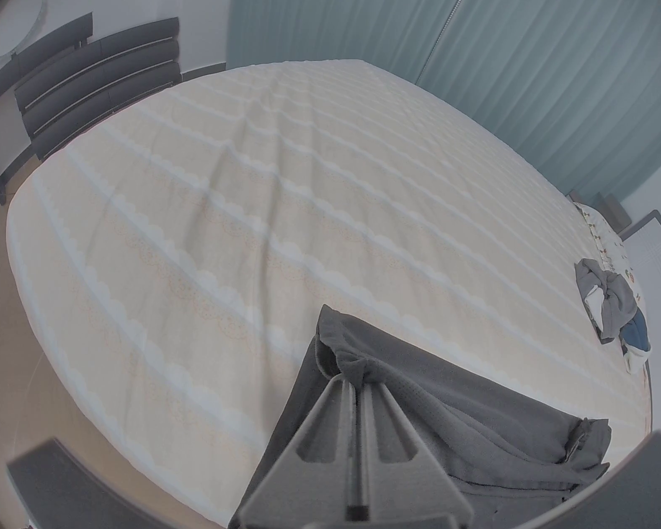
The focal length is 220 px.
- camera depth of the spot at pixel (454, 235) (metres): 0.290
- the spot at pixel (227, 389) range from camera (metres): 0.142
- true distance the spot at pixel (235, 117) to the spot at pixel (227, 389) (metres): 0.393
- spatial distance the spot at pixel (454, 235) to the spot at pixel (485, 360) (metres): 0.180
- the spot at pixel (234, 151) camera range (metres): 0.267
